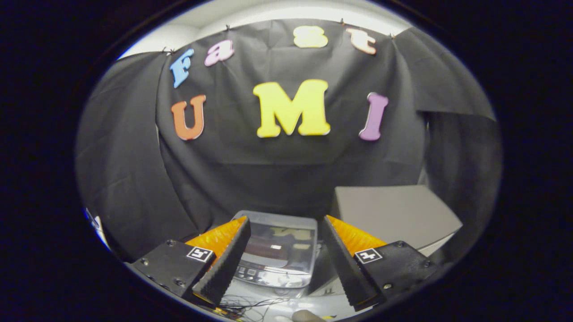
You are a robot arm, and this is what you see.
Estimate the real-world distance between the spot at [245, 66] and the plain grey box near [394, 215].
(1) 335.3 cm
(2) 91.9 cm
(3) 217.8 cm
(4) 141.5 cm
-> 2
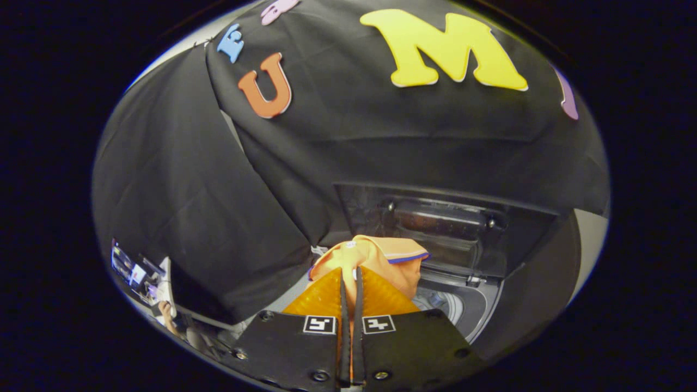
Estimate the real-world distance between the spot at [309, 75] and the spot at [279, 268].
(1) 113.8 cm
(2) 21.5 cm
(3) 37.5 cm
(4) 65.3 cm
-> 1
